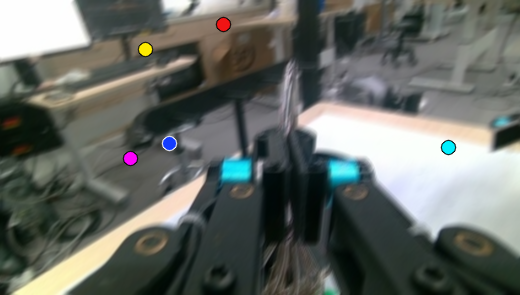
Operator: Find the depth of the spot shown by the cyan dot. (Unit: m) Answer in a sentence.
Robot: Its depth is about 0.47 m.
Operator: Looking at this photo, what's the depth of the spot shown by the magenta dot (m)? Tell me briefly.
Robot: 1.94 m or so.
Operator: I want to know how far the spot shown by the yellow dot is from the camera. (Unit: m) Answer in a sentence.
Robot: I'd estimate 2.18 m.
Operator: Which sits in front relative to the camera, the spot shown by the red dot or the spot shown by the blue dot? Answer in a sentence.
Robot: That's the spot shown by the blue dot.
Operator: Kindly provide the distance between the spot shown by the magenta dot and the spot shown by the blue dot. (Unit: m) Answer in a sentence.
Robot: My estimate is 0.30 m.
